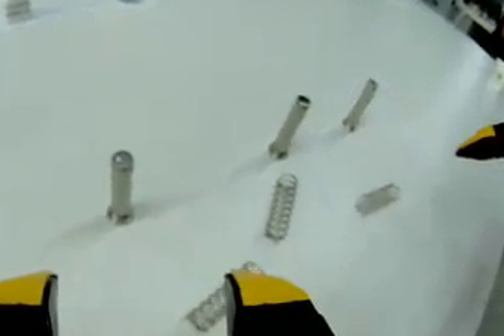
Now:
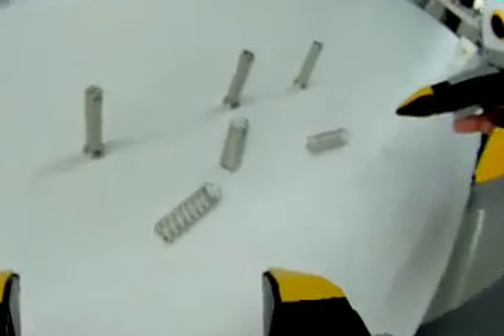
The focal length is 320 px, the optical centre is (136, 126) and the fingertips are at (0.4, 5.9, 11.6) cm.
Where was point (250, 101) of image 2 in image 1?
[297, 149]
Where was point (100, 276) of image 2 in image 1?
out of view
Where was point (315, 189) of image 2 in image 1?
[362, 258]
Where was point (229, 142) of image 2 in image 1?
[275, 204]
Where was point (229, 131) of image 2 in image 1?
[275, 191]
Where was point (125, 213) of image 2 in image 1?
[154, 294]
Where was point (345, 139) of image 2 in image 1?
[394, 195]
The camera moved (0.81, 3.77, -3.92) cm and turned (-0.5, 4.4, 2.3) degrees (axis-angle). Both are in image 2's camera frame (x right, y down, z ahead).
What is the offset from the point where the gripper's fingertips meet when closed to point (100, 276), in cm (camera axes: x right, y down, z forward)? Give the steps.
Same point in image 1: out of view, so can't triangulate
Depth by eye ≈ 17.3 cm
Right of the camera ≈ -2.2 cm
Down from the camera ≈ 8.8 cm
Offset = (right, down, depth) - fingertips = (-2.2, 8.8, 17.3) - (0.4, 5.9, 11.6) = (-2.6, 2.9, 5.7) cm
Would the fingertips close on that exact spot? no
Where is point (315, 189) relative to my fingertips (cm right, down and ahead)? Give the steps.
Same point in image 1: (362, 258)
Lens distortion: too large to triangulate
Depth by eye ≈ 23.1 cm
Right of the camera ≈ 14.7 cm
Down from the camera ≈ 5.1 cm
Offset = (right, down, depth) - fingertips = (14.7, 5.1, 23.1) - (0.4, 5.9, 11.6) = (14.3, -0.8, 11.5) cm
Would the fingertips close on that exact spot? no
